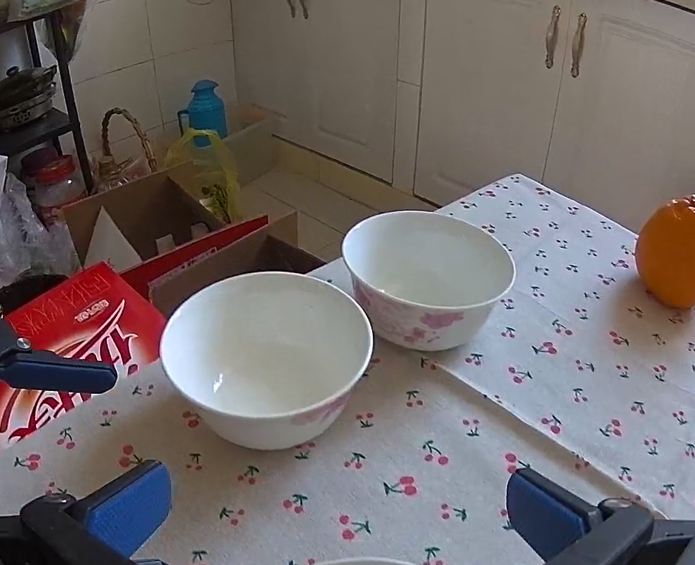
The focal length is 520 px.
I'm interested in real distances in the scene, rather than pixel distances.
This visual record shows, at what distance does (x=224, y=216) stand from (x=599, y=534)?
49.80 inches

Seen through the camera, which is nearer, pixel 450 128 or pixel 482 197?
pixel 482 197

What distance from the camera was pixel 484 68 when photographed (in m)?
1.118

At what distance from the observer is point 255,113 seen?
1.802 metres

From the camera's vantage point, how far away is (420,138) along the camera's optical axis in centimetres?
135.6

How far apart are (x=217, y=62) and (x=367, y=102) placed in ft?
2.190

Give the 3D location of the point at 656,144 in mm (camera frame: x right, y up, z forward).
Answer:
(609, 293, 888)

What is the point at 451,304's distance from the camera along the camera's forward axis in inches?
14.58

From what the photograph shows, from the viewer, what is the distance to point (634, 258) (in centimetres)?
43.8

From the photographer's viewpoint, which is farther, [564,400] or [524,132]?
[524,132]

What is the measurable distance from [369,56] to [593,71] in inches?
24.98

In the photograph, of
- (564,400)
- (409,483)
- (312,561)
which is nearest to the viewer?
(312,561)

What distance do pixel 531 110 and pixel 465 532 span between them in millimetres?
1045

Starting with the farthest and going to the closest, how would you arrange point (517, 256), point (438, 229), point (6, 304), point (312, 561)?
point (6, 304), point (517, 256), point (438, 229), point (312, 561)

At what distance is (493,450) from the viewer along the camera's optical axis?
0.276 m

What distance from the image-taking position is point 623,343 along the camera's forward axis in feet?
1.140

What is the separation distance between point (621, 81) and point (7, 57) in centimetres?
158.3

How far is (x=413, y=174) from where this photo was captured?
143.2 centimetres

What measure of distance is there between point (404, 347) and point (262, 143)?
5.064ft

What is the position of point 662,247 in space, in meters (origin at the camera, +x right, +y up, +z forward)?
(0.250, 0.035, 0.364)

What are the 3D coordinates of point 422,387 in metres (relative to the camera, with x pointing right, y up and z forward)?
(0.046, -0.063, 0.313)

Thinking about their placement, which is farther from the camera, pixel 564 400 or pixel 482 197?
pixel 482 197

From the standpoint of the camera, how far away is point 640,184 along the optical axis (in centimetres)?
95.4
